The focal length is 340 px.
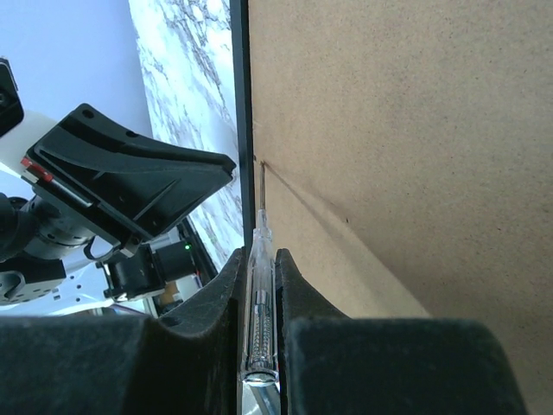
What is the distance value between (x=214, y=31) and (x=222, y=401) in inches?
10.02

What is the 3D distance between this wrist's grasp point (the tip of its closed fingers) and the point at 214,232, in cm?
29.9

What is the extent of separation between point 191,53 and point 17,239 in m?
0.21

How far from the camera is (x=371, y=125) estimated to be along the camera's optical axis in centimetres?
12.4

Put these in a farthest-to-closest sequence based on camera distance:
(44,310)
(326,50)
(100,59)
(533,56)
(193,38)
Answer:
(100,59)
(44,310)
(193,38)
(326,50)
(533,56)

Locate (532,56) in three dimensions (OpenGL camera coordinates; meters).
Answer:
(0.056, 0.034, -0.074)

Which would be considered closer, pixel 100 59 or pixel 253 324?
pixel 253 324

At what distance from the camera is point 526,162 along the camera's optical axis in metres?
0.08

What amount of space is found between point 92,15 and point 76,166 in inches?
17.48

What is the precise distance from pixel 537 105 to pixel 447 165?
2.8 centimetres

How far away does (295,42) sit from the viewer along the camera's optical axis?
149 millimetres

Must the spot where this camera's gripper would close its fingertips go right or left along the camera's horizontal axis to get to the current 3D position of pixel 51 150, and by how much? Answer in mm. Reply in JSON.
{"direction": "left", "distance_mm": 137}

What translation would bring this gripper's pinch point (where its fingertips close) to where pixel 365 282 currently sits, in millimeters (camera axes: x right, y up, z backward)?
(46, -14, -7)

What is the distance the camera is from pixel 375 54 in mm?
113

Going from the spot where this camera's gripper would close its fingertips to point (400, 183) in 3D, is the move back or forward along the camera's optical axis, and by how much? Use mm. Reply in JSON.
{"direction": "back", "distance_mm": 29}

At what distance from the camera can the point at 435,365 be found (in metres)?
0.03

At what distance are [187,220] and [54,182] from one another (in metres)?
0.38

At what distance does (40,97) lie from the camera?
1.882ft

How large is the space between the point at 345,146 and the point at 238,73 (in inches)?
4.16

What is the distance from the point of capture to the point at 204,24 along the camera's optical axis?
0.27m

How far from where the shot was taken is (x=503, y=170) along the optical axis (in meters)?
0.09

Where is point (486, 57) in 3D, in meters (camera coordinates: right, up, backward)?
(0.051, 0.038, -0.083)

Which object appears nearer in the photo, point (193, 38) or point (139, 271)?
point (193, 38)

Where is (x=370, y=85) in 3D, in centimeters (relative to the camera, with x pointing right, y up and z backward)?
(3.2, 4.4, -11.8)

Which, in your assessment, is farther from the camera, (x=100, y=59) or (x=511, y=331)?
(x=100, y=59)

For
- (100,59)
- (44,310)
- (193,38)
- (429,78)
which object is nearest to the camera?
(429,78)

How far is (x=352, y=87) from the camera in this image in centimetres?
12.7
